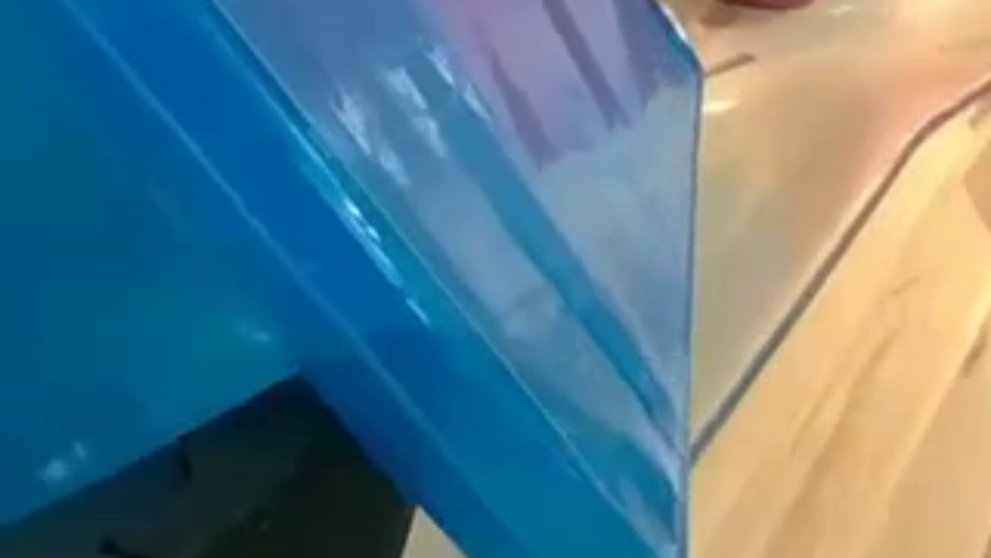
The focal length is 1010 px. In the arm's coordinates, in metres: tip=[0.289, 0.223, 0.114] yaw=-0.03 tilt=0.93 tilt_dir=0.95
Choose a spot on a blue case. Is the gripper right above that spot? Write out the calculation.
Blue case: at (156, 41)
Where the gripper would land: (361, 473)
Error right in the image: about -0.064 m
Error up in the image: about 0.013 m
Image right, in the arm's axes = (cos(yaw), sin(yaw)) = (cos(-0.03), sin(-0.03)) = (1.000, -0.030)
Image up, in the arm's axes = (-sin(yaw), cos(yaw)) = (0.030, 1.000)
Move = error right * image right + error up * image up = -0.064 * (1.000, -0.030) + 0.013 * (0.030, 1.000) = (-0.064, 0.015) m
Goal = tip + move = (0.289, 0.223) + (-0.064, 0.015) = (0.225, 0.238) m
Length of the move = sqrt((-0.064)^2 + 0.015^2) = 0.066 m
Lined up (within 0.02 m)? 0.066 >= 0.02, so no
